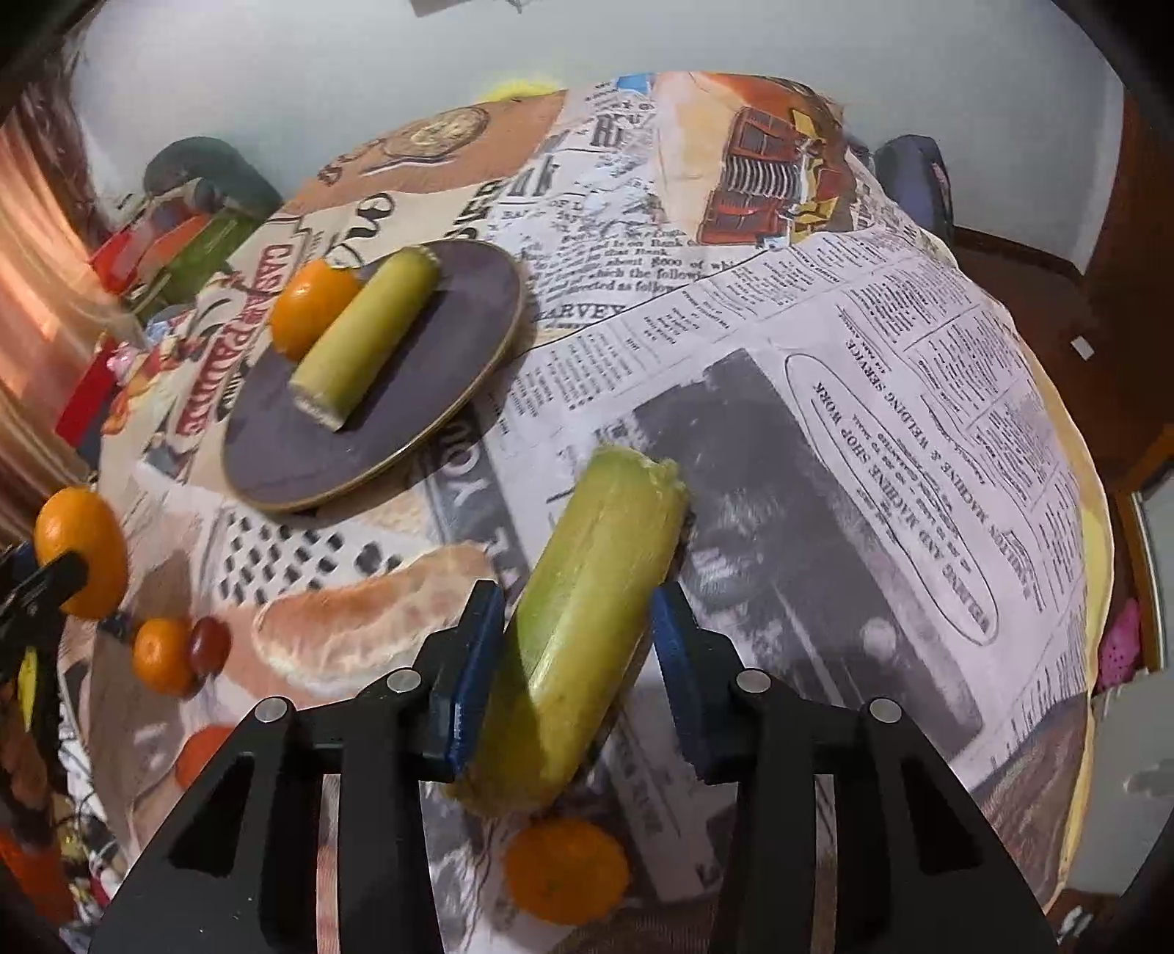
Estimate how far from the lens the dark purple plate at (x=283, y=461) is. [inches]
Its depth is about 7.9 in.
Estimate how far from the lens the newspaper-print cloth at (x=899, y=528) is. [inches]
Its depth is about 5.0 in.
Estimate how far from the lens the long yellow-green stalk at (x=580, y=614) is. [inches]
Its depth is about 3.9 in.
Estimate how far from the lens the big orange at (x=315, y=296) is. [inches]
Its depth is about 7.9 in.
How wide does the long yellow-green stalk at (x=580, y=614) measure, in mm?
It measures about 31 mm.
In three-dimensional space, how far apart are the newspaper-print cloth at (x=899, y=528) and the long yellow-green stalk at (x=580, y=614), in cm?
The distance is about 11.5 cm.
